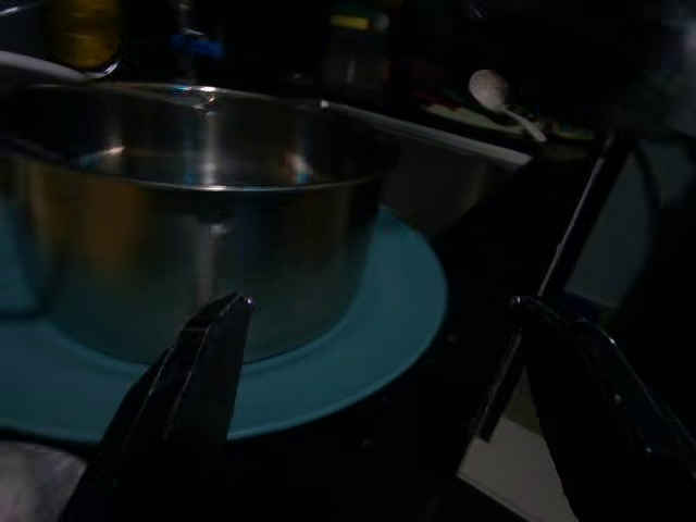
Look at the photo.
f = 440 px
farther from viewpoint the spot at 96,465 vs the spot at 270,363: The spot at 270,363.
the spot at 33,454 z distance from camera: 94 millimetres.
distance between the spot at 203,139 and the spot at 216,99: 23 millimetres.
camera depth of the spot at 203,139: 241 millimetres.
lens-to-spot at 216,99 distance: 238 millimetres.
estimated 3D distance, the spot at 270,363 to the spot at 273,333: 12 millimetres.
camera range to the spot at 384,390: 172 millimetres.
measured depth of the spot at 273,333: 160 millimetres.
